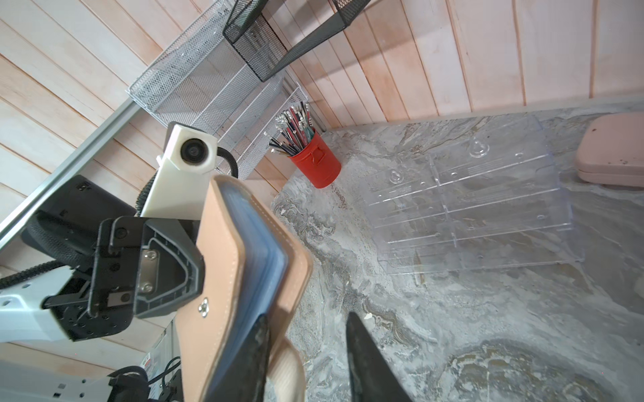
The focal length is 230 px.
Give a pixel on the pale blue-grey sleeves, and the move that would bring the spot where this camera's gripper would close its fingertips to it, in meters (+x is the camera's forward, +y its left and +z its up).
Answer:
(265, 254), offset (0.003, 0.020, 0.028)

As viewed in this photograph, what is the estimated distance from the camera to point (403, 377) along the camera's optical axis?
0.831ft

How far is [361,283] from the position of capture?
35.7cm

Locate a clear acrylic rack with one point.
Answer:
(470, 208)

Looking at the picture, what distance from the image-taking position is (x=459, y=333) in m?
0.24

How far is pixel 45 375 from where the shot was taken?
0.31 m

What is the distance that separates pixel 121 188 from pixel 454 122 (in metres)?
0.79

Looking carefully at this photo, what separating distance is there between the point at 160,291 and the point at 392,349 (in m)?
0.27

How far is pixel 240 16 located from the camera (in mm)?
476

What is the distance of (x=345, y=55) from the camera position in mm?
540

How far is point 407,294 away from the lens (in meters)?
0.30

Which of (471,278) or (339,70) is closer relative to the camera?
(471,278)

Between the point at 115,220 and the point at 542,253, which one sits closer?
the point at 115,220

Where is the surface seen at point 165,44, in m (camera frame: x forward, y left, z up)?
(0.570, 0.363, 0.365)

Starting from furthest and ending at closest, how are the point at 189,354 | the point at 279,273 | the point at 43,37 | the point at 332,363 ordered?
the point at 43,37
the point at 332,363
the point at 189,354
the point at 279,273

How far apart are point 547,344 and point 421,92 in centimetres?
43.7

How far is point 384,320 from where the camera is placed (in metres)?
0.30

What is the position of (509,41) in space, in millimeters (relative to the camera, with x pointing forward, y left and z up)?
(330, -296, 216)

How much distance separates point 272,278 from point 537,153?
0.39m
